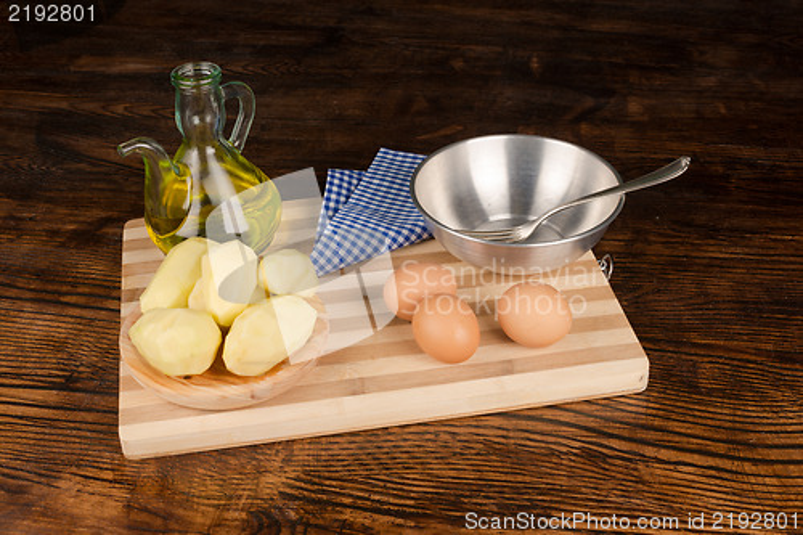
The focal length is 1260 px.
the brown egg at column 533, row 314 width (centimetres)	4
the blue and white checkered cloth at column 368, row 212 physical width (centimetres)	9
the stainless steel bowl at column 514, row 200 real-world length (centimetres)	17
the peeled potato at column 269, row 334 actual length (centimetres)	7
greater camera distance (the peeled potato at column 269, row 334, the stainless steel bowl at column 514, row 200)	stainless steel bowl
